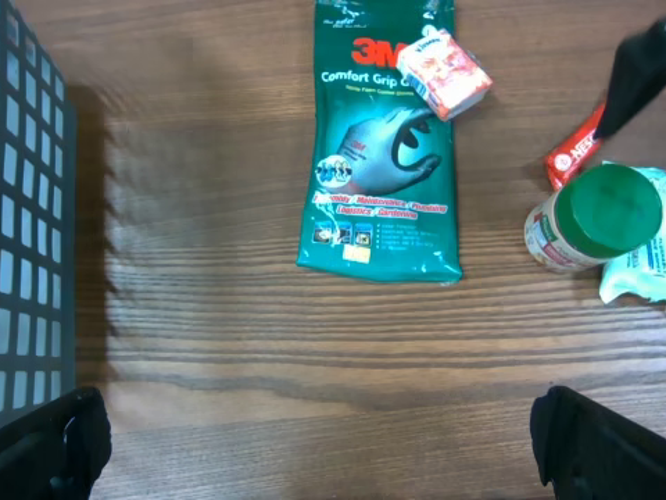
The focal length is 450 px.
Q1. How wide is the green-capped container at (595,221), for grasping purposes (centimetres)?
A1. Roughly 5.9 centimetres

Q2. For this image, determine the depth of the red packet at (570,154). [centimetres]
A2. Roughly 40.3 centimetres

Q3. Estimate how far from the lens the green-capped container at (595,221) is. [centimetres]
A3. Roughly 31.1 centimetres

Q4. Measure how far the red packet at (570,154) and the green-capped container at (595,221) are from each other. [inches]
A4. Roughly 4.7 inches

